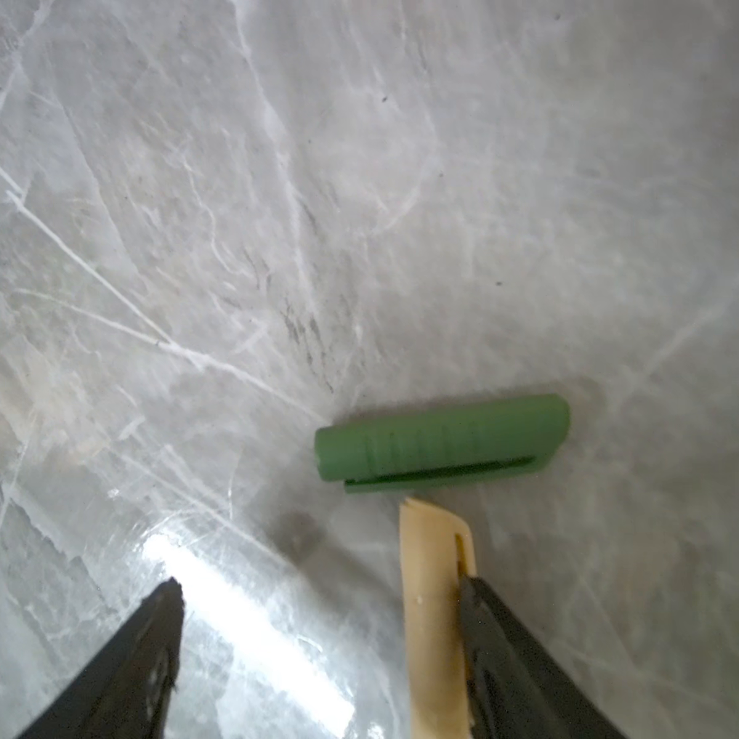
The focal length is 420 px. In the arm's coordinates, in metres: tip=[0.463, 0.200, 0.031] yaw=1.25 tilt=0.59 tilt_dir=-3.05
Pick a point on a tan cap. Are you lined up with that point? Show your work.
Tan cap: pixel (433, 595)
Going straight down, the gripper lands at: (330, 571)
Error right in the image: about 0.027 m
Error up in the image: about 0.002 m
Image right, in the arm's axes = (cos(yaw), sin(yaw)) = (cos(1.25), sin(1.25)) = (0.315, 0.949)
Image up, in the arm's axes = (-sin(yaw), cos(yaw)) = (-0.949, 0.315)
Move = error right * image right + error up * image up = 0.027 * (0.315, 0.949) + 0.002 * (-0.949, 0.315) = (0.007, 0.026) m
Goal = tip + move = (0.463, 0.200) + (0.007, 0.026) = (0.470, 0.226) m
Length of the move = sqrt(0.007^2 + 0.026^2) = 0.027 m
Lined up (within 0.02 m)? 0.027 >= 0.02, so no
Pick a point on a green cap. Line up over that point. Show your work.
Green cap: pixel (440, 441)
Going straight down, the gripper lands at: (330, 571)
Error right in the image: about 0.029 m
Error up in the image: about 0.034 m
Image right, in the arm's axes = (cos(yaw), sin(yaw)) = (cos(1.25), sin(1.25)) = (0.315, 0.949)
Image up, in the arm's axes = (-sin(yaw), cos(yaw)) = (-0.949, 0.315)
Move = error right * image right + error up * image up = 0.029 * (0.315, 0.949) + 0.034 * (-0.949, 0.315) = (-0.023, 0.038) m
Goal = tip + move = (0.463, 0.200) + (-0.023, 0.038) = (0.440, 0.238) m
Length of the move = sqrt((-0.023)^2 + 0.038^2) = 0.044 m
Lined up before the move (within 0.02 m)? 0.044 >= 0.02, so no
